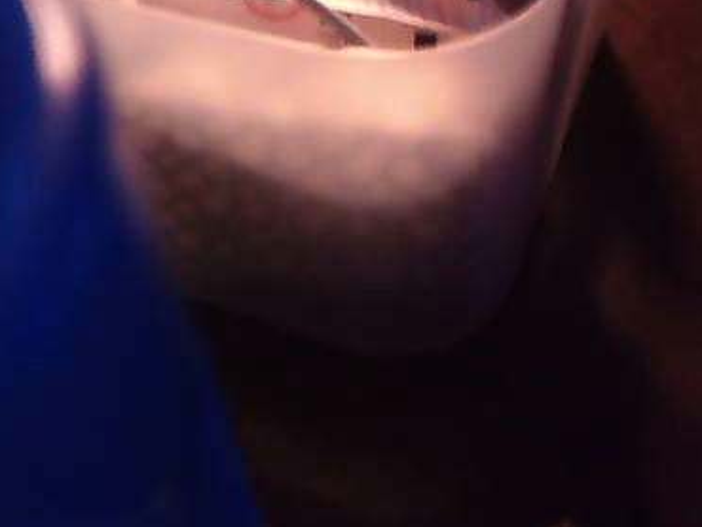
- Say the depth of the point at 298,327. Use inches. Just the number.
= 7.5
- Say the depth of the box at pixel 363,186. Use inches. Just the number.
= 5.9
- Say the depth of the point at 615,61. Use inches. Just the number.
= 9.7
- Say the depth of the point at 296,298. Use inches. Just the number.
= 7.1
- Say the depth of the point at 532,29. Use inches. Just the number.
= 5.1
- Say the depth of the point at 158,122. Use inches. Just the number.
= 6.0
